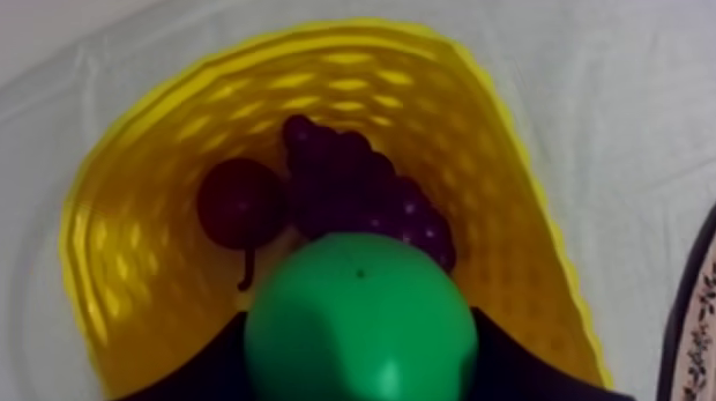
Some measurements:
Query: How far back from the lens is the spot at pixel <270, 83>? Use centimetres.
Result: Maybe 19.9 cm.
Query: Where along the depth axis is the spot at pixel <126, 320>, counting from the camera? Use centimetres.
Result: It's 19.1 cm away.
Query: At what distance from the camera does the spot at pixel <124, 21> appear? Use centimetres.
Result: Around 29.3 cm.
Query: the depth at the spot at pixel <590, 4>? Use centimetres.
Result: Maybe 26.8 cm.
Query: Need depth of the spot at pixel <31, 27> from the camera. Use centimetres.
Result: It's 25.3 cm away.
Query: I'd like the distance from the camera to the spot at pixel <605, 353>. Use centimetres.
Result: Approximately 25.8 cm.
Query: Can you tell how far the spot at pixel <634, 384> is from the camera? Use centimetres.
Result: Somewhere near 25.1 cm.
